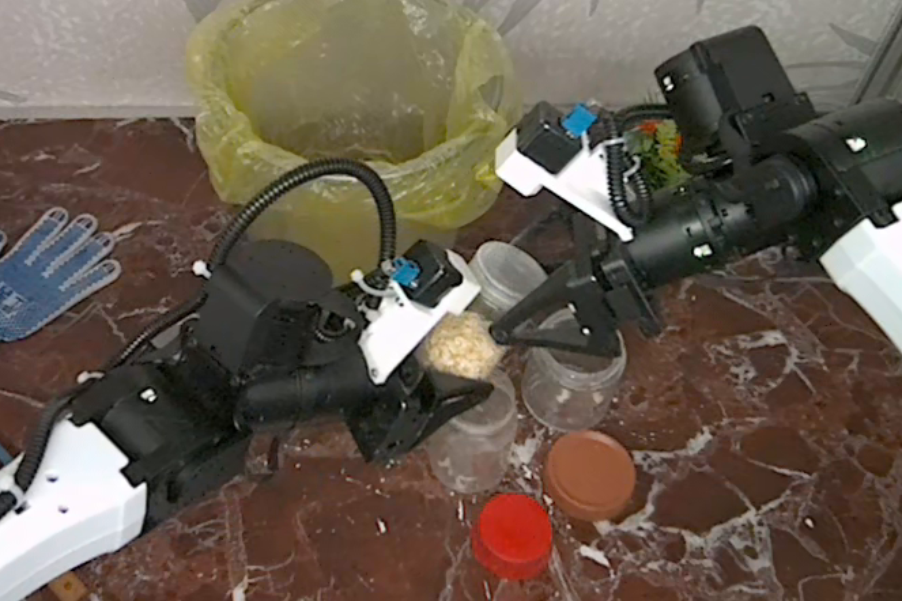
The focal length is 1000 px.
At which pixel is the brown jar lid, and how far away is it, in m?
(588, 477), 0.921 m
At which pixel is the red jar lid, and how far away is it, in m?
(513, 535), 0.886 m
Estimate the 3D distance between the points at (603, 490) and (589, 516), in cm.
2.7
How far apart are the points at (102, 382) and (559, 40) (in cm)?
80.0
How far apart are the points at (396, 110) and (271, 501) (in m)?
0.41
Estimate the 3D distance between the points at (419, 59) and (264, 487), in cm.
43.0
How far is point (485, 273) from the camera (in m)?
0.65
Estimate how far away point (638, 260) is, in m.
0.61
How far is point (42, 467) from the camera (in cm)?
51.4
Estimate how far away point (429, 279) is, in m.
0.61
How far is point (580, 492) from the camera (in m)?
0.91
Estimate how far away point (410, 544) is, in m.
0.90
